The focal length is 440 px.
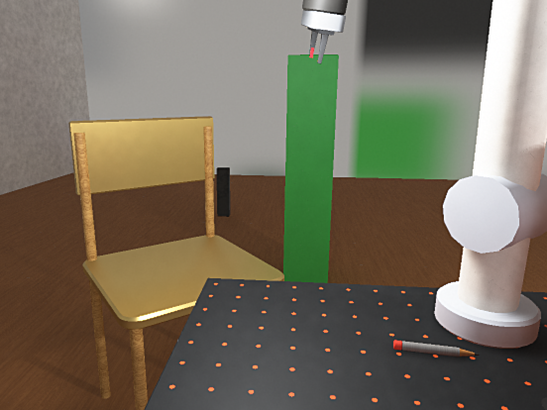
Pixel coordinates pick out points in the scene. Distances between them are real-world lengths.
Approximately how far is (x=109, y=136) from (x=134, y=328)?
0.546 m

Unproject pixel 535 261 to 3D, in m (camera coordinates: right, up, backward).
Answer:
(1.463, -0.318, -2.505)

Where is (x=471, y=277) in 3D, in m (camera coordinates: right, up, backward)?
(0.241, -0.089, -0.545)

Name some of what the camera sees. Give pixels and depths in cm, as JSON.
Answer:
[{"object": "pen", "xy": [431, 349], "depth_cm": 50.7}]

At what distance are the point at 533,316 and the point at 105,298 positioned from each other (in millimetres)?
864

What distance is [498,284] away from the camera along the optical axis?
527mm

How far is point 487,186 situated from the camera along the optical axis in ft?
1.632

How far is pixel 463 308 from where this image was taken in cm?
54.5

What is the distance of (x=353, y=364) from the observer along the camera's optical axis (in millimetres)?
487

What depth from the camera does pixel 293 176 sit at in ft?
6.632

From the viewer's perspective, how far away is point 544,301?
2.113 ft

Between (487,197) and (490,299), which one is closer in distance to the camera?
(487,197)

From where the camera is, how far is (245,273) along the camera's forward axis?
3.801ft

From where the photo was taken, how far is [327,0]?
692 millimetres

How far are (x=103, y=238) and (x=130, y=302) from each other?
76.12 inches

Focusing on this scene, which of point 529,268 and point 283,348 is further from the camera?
point 529,268

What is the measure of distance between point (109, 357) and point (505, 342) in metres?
1.398

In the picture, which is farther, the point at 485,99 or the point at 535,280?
the point at 535,280
